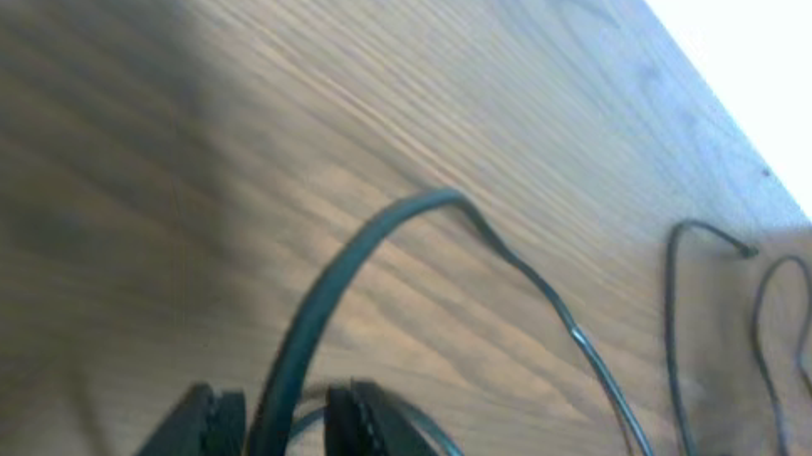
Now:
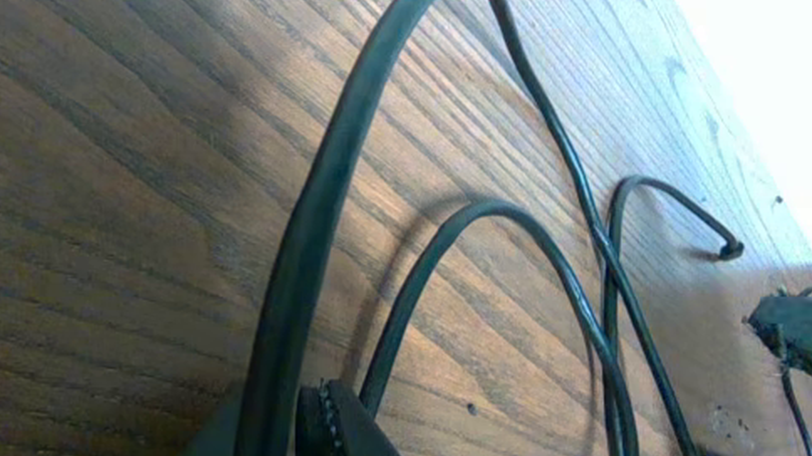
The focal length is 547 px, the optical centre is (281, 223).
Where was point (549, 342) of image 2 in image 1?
[516, 335]
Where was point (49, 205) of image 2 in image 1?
[195, 294]
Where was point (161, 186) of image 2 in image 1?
[250, 272]
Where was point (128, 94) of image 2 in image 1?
[228, 220]
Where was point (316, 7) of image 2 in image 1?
[334, 127]
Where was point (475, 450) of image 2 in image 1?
[454, 413]
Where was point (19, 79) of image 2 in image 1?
[174, 226]
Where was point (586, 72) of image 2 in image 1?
[553, 109]
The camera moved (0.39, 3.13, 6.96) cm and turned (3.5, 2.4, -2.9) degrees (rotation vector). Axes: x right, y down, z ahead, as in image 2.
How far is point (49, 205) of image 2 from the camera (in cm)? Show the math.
Same point in image 1: (195, 294)
Lens distortion: small
Corrected for the turn = (195, 294) rotated by (-3.5, -2.4, 2.9) degrees = (166, 324)
Disparity in y = 324 − 205 = 119 px
Pixels from centre = 324 − 223 = 101 px
Depth = (focal length × move down − pixels from centre × move ahead) ÷ disparity = (547 × 3.13 − 101 × 6.96) ÷ 119 = (1712.11 − 702.96) ÷ 119 = 1009.15 ÷ 119 = 8.5 cm
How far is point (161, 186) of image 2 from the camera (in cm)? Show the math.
Same point in image 1: (250, 272)
Lens distortion: small
Corrected for the turn = (250, 272) rotated by (-3.5, -2.4, 2.9) degrees = (223, 304)
Disparity in y = 304 − 186 = 118 px
Pixels from centre = 304 − 223 = 81 px
Depth = (focal length × move down − pixels from centre × move ahead) ÷ disparity = (547 × 3.13 − 81 × 6.96) ÷ 118 = (1712.11 − 563.76) ÷ 118 = 1148.35 ÷ 118 = 9.7 cm
